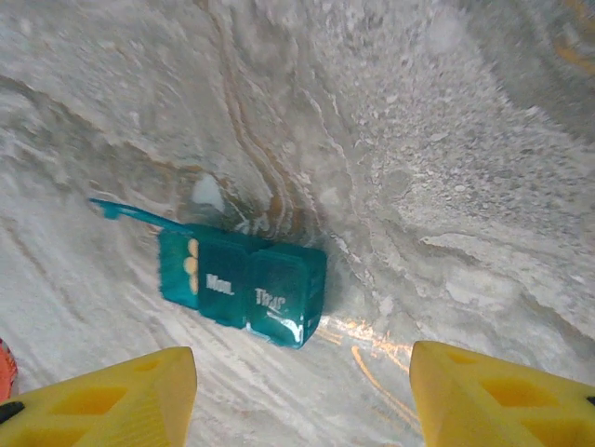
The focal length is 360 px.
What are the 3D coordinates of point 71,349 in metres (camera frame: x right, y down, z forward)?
(-0.181, 0.100, 0.286)

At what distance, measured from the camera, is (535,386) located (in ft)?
0.224

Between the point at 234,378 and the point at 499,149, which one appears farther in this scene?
the point at 234,378

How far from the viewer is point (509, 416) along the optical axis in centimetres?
5.8

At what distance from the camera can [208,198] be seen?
19.0 centimetres

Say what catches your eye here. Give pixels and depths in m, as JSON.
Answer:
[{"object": "pill box", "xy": [246, 284], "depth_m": 0.158}]

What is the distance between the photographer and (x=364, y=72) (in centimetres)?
14.1

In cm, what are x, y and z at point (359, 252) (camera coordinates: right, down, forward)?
(2.6, 1.2, 15.6)

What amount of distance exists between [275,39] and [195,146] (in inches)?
2.63

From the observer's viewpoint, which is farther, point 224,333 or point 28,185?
point 28,185

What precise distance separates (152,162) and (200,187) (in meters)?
0.037

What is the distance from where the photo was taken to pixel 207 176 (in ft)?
0.617

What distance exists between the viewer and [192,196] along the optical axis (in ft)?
0.641

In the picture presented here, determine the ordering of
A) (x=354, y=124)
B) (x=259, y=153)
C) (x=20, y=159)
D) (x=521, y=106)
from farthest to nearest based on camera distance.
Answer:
(x=20, y=159), (x=259, y=153), (x=354, y=124), (x=521, y=106)

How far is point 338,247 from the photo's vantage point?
0.526 feet

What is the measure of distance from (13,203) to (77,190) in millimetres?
89

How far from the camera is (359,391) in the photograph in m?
0.169

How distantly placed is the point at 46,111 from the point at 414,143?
24.4 centimetres
